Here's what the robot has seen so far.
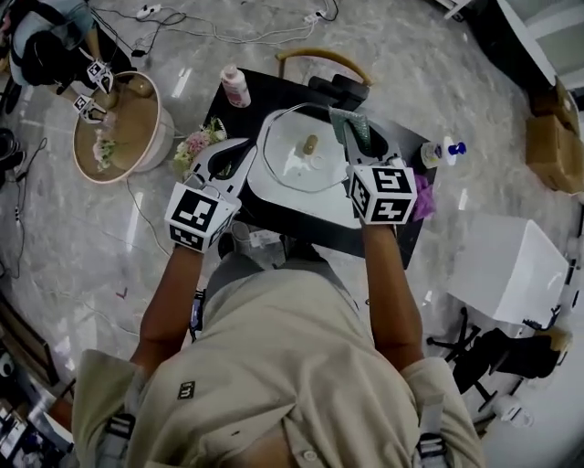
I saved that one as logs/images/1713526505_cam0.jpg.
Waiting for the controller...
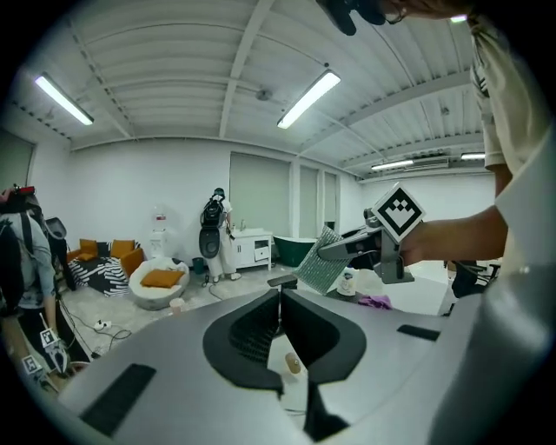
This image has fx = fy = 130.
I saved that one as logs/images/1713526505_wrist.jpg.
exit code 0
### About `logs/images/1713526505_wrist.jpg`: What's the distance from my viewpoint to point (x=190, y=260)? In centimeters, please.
I'd say 233 cm.

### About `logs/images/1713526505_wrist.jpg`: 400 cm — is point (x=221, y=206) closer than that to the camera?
yes

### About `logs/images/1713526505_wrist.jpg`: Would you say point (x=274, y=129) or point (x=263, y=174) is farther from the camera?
point (x=263, y=174)

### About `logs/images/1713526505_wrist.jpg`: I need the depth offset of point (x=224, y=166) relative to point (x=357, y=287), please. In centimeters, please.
About 68 cm further away.

